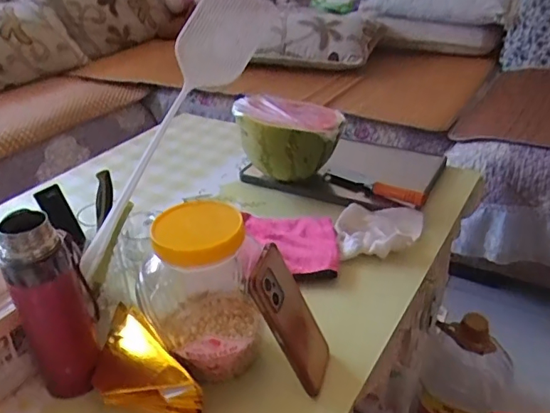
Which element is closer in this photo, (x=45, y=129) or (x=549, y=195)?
(x=549, y=195)

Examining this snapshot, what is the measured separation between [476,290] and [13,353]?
3.868 feet

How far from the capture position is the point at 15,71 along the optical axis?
1.74m

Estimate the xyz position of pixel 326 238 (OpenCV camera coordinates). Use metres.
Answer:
(0.080, 0.049, 0.775)

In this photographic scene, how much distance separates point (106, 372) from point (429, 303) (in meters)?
0.58

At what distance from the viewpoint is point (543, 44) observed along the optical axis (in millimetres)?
1680

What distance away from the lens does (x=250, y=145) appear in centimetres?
85.3

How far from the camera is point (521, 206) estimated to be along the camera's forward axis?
114.0cm

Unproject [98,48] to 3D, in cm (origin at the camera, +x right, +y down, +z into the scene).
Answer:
(-74.1, -66.2, 211.5)

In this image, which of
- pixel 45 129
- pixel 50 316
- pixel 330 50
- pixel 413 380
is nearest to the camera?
pixel 50 316

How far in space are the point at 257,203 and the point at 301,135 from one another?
16.2cm

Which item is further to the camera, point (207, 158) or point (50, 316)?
point (207, 158)

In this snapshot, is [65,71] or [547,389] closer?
[547,389]

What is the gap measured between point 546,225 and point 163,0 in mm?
1979

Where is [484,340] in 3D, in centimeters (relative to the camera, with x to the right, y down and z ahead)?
(34.6, 22.2, 83.3)

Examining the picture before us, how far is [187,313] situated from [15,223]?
21.2cm

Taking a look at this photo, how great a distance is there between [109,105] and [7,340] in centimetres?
124.7

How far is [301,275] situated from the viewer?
0.71 meters

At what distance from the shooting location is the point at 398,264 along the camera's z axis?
73.9 cm

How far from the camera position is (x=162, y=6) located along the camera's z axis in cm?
236.9

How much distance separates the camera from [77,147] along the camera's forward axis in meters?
1.56

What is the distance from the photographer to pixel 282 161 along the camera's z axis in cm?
85.6

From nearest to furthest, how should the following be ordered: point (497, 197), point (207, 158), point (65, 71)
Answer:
1. point (207, 158)
2. point (497, 197)
3. point (65, 71)
